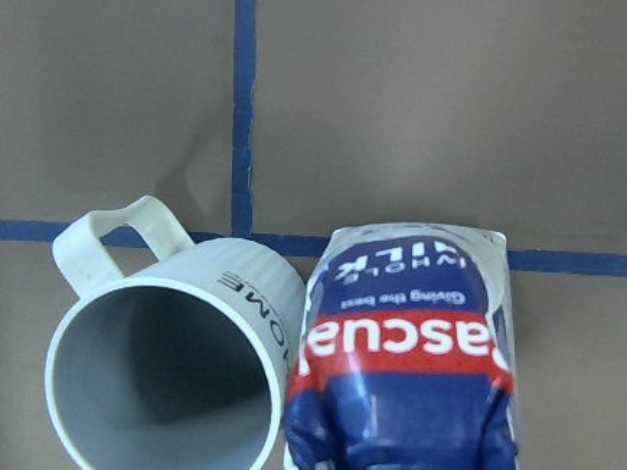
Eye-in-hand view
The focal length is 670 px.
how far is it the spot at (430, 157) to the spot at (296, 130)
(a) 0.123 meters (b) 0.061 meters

b

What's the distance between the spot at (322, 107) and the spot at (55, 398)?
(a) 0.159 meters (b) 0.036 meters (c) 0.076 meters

a

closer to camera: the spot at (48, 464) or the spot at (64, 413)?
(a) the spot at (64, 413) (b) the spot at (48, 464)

a

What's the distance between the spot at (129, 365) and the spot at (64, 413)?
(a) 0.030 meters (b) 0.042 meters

b

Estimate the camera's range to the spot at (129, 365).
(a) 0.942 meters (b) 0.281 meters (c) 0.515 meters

b

